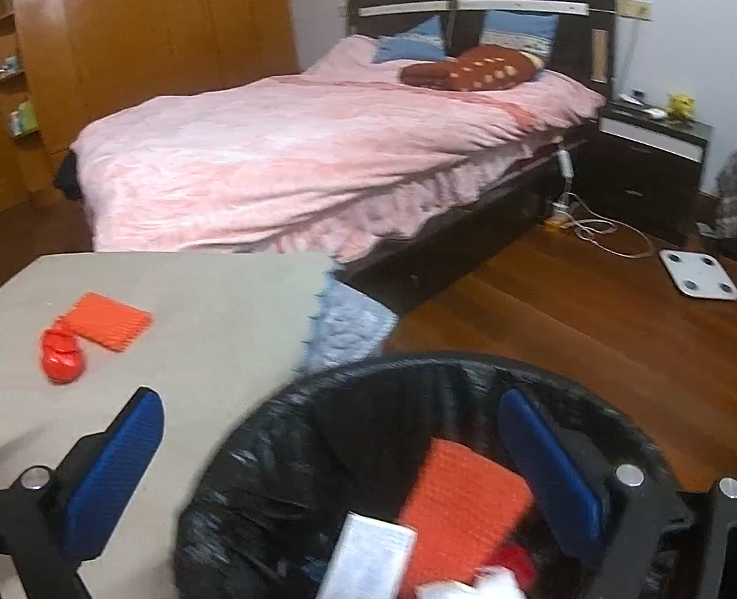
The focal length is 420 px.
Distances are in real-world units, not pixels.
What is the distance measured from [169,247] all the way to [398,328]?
66.9 centimetres

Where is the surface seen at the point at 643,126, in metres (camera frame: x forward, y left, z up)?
(1.268, -1.094, 0.638)

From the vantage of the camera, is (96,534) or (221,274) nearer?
(96,534)

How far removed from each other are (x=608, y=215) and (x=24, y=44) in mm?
3721

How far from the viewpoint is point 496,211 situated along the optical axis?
1293 mm

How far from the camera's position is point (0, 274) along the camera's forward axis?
1668 millimetres

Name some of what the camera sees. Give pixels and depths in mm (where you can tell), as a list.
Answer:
- dark nightstand (650, 160): 1302 mm
- white scale (698, 275)
- beige table (209, 350): 393 mm
- red crumpled wrapper (62, 353): 344 mm
- pink cover (317, 160): 873 mm
- white box (365, 568): 282 mm

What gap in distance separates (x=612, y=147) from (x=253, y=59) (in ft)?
9.76

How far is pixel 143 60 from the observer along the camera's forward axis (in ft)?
8.09

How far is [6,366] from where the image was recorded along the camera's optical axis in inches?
14.47

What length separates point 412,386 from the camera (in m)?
0.36

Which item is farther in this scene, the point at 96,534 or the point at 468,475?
the point at 468,475

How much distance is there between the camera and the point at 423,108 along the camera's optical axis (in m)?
1.17

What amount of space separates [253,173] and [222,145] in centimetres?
18.7

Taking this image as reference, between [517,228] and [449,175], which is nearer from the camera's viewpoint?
[449,175]

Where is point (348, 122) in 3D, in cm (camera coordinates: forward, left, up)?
(106.2, 4.9, 48.0)

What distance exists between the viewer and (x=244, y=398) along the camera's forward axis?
0.34 m

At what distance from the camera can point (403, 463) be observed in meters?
0.36
